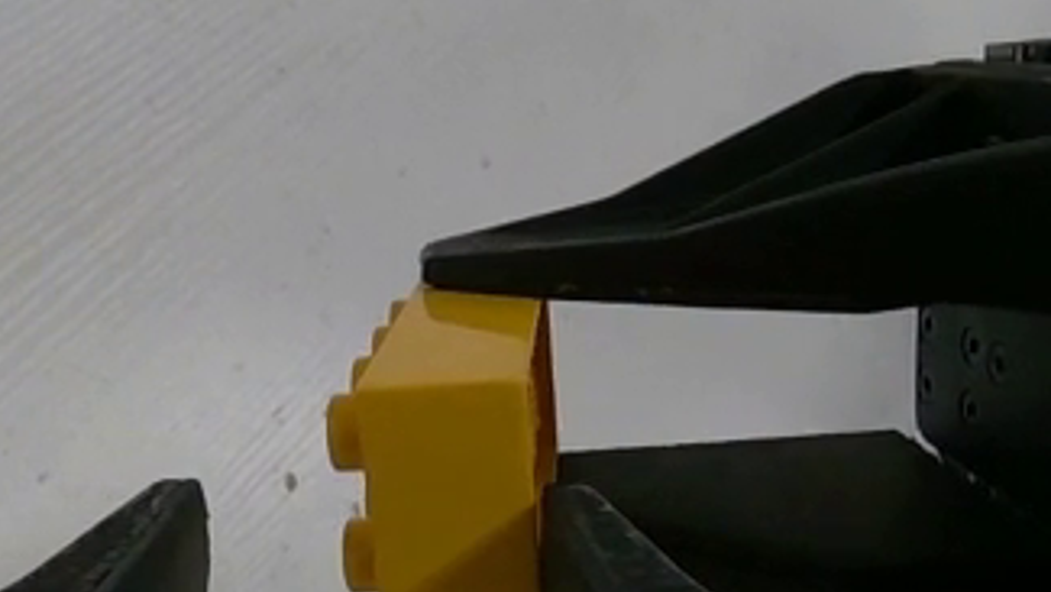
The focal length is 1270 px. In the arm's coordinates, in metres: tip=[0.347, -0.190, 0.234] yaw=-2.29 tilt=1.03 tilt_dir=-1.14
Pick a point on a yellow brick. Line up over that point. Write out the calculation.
Yellow brick: at (444, 418)
Where the gripper would land: (363, 508)
Error right in the picture ≈ 0.002 m
Error up in the picture ≈ 0.011 m
Picture right, in the arm's axes = (cos(yaw), sin(yaw)) = (cos(-2.29), sin(-2.29)) = (-0.659, -0.752)
Picture up, in the arm's axes = (-sin(yaw), cos(yaw)) = (0.752, -0.659)
Move = error right × picture right + error up × picture up = 0.002 × (-0.659, -0.752) + 0.011 × (0.752, -0.659) = (0.007, -0.009) m
Goal = tip + move = (0.347, -0.190) + (0.007, -0.009) = (0.354, -0.199) m
Length of the move = √(0.007² + (-0.009)²) = 0.011 m
Lined up before moving (within 0.02 m)? 0.011 < 0.02, so yes
